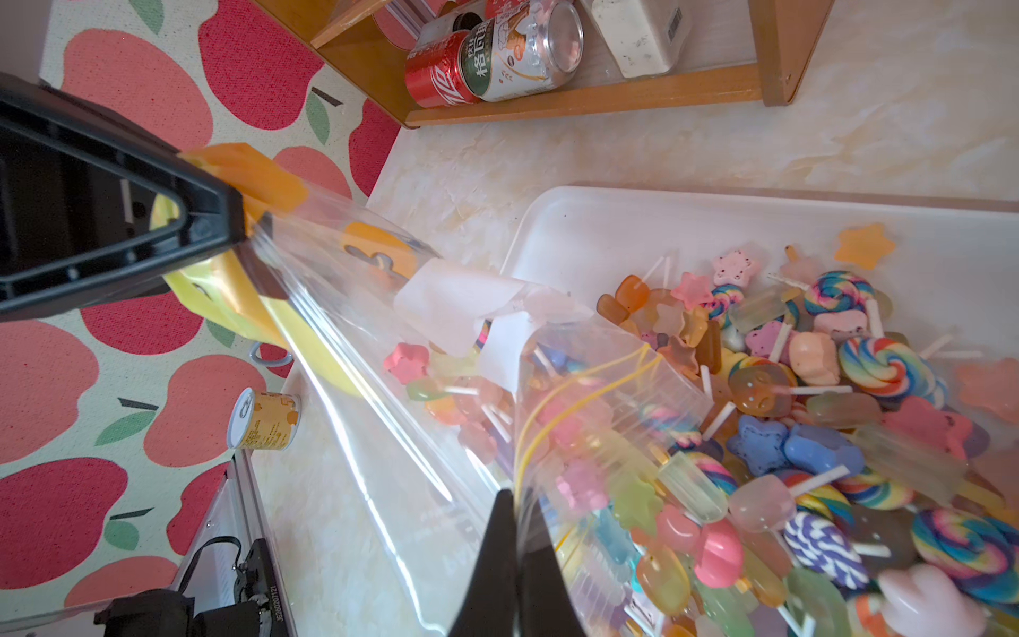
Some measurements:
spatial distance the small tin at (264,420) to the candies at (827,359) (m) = 0.58
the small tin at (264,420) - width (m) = 0.09
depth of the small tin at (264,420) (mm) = 474
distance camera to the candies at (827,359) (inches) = 6
